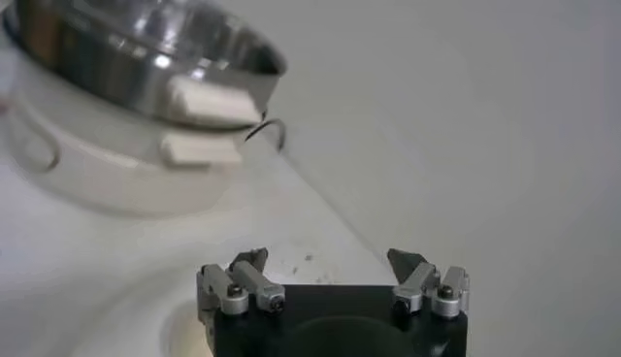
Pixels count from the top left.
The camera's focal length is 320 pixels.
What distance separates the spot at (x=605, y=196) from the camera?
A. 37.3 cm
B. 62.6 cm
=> A.
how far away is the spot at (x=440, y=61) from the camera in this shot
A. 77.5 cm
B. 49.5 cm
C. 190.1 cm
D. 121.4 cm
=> B.
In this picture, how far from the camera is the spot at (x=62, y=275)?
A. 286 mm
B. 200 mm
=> A.
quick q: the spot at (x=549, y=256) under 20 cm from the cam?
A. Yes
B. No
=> B.
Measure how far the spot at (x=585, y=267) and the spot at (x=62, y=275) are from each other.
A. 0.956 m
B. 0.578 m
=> B.
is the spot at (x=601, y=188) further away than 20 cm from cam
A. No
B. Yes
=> B.
